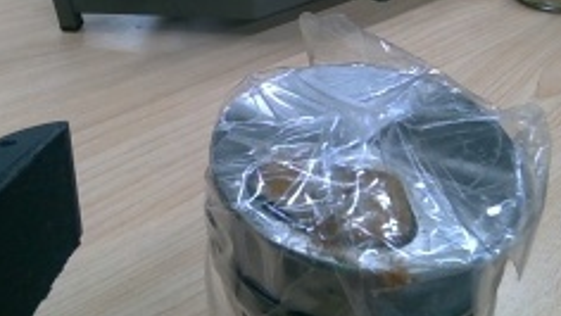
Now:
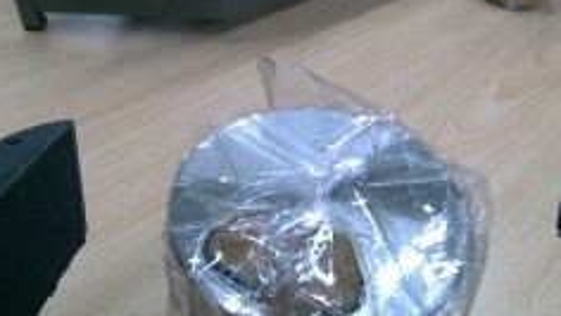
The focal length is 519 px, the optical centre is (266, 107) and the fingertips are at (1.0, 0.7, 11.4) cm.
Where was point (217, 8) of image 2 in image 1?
[250, 7]
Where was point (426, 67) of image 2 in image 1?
[462, 66]
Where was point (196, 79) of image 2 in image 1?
[229, 76]
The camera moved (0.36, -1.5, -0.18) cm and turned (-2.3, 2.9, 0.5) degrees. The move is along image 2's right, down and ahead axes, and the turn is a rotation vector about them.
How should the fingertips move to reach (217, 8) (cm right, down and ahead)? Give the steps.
Match in image 1: (250, 7)
Lens distortion: small
Corrected for the turn = (250, 7) rotated by (2.3, -2.9, -0.5) degrees = (222, -15)
Shift in y = -15 - 8 = -23 px
Pixels from centre = -15 - 107 = -122 px
Depth = (focal length × move down - pixels from centre × move ahead) / shift = (519 × (-1.5) - (-122) × (-0.18)) / (-23) = (-778.5 - 21.96) / (-23) = -800.46 / (-23) = 34.8 cm
Right of the camera = (x - centre x) × depth / focal length = (217 - 266) × 34.8 / 519 = -3.3 cm
Down from the camera = (y - centre y) × depth / focal length = (8 - 107) × 34.8 / 519 = -6.6 cm
Offset = (right, down, depth) - fingertips = (-3.3, -6.6, 34.8) - (1.0, 0.7, 11.4) = (-4.3, -7.3, 23.4) cm
Would the fingertips close on that exact spot? no
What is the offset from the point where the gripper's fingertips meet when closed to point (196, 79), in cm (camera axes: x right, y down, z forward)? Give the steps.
Match in image 1: (229, 76)
Lens distortion: small
Corrected for the turn = (229, 76) rotated by (2.3, -2.9, -0.5) degrees = (202, 55)
Shift in y = 55 - 79 = -24 px
Pixels from centre = 55 - 107 = -52 px
Depth = (focal length × move down - pixels from centre × move ahead) / shift = (519 × (-1.5) - (-52) × (-0.18)) / (-24) = (-778.5 - 9.36) / (-24) = -787.86 / (-24) = 32.8 cm
Right of the camera = (x - centre x) × depth / focal length = (196 - 266) × 32.8 / 519 = -4.4 cm
Down from the camera = (y - centre y) × depth / focal length = (79 - 107) × 32.8 / 519 = -1.8 cm
Offset = (right, down, depth) - fingertips = (-4.4, -1.8, 32.8) - (1.0, 0.7, 11.4) = (-5.4, -2.5, 21.4) cm
Would the fingertips close on that exact spot? no
